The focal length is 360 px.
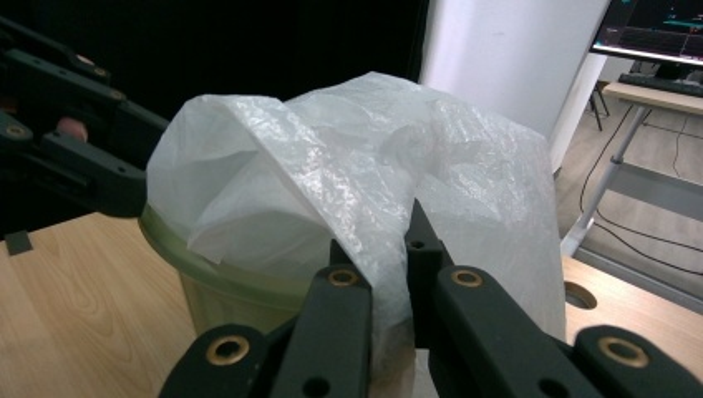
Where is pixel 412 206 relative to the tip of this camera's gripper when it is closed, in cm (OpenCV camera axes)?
(0.8, -0.4, -1.5)

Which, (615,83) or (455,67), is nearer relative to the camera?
(615,83)

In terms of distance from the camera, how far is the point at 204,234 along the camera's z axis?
13.6 cm

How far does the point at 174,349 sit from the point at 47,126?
23.4 cm

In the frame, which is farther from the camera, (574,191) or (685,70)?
(574,191)

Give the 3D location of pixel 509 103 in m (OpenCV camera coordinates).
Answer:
(0.755, -0.450, 1.705)

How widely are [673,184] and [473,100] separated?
2.984 ft

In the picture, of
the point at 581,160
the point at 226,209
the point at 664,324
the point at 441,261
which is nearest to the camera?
the point at 441,261

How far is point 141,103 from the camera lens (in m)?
1.157

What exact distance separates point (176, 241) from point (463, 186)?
0.420 ft

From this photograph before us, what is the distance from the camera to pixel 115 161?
0.467 feet

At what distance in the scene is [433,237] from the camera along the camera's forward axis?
0.271 feet

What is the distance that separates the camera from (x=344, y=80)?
1650 millimetres

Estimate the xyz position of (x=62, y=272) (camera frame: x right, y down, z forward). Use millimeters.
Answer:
(-320, 82, 397)

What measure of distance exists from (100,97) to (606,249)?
2051 mm

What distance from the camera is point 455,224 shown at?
128mm

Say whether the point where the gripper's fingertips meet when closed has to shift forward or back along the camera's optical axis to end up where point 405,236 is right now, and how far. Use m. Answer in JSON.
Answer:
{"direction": "back", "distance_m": 0.027}

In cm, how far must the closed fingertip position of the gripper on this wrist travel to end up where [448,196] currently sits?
3.5

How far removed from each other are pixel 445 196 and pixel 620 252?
200.6cm

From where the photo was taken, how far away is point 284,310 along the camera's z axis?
0.144 meters

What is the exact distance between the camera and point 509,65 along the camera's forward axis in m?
1.645

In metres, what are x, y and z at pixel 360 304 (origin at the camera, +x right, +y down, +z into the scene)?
(0.002, 0.018, 0.063)

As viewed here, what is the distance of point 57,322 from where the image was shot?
0.342m

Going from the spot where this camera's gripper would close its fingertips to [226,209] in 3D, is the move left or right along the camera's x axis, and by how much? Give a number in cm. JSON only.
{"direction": "left", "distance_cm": 5.1}

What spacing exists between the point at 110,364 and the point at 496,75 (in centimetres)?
179.4

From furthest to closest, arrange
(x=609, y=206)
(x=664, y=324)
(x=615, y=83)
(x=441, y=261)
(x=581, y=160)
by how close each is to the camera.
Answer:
(x=581, y=160) → (x=609, y=206) → (x=615, y=83) → (x=664, y=324) → (x=441, y=261)
